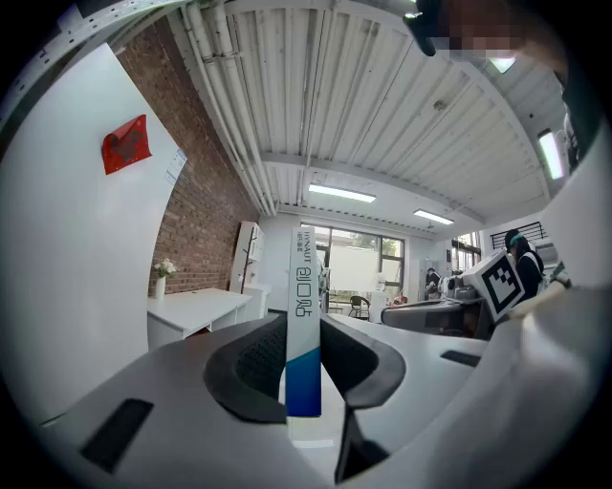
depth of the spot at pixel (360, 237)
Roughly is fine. 4.2 m or so.
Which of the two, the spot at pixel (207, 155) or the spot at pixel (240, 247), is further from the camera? The spot at pixel (240, 247), I'd say.
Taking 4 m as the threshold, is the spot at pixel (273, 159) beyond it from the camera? No
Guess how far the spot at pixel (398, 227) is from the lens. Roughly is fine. 4.0 m from the camera.
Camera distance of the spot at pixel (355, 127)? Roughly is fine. Estimated at 1.4 m.
